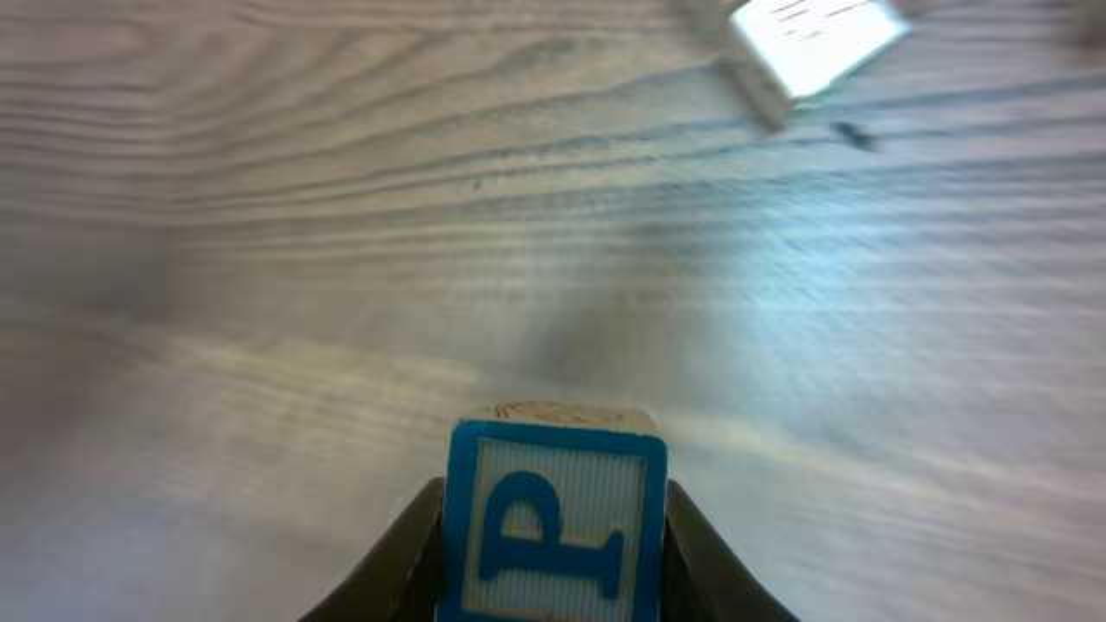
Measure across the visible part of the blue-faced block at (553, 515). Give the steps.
True size ≈ 3.0 cm
Edge pixels: (445, 509), (662, 521)
Apparent size = √((662 - 445)² + (521 - 509)²) = 217 px
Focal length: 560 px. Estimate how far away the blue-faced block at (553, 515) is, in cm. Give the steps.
Depth = focal length · true size / apparent size = 560 · 3.0 / 217 = 7.7 cm
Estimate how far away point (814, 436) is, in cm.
17.5
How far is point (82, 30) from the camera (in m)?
0.24
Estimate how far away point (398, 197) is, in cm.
20.7
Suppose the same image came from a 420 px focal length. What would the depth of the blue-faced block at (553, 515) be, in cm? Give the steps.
Depth = focal length · true size / apparent size = 420 · 3.0 / 217 = 5.8 cm
